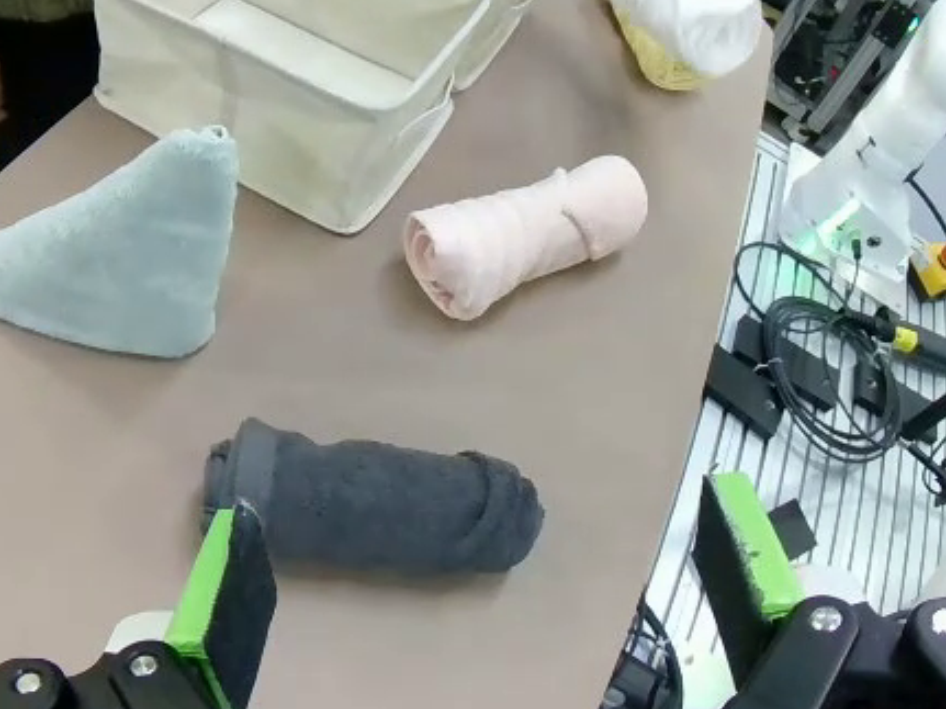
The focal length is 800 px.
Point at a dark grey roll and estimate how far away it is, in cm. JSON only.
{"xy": [350, 503], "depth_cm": 44.2}
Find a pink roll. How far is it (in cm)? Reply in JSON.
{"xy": [473, 249], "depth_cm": 57.4}
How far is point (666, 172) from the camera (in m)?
0.80
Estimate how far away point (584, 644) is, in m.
0.50
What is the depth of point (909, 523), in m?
0.80
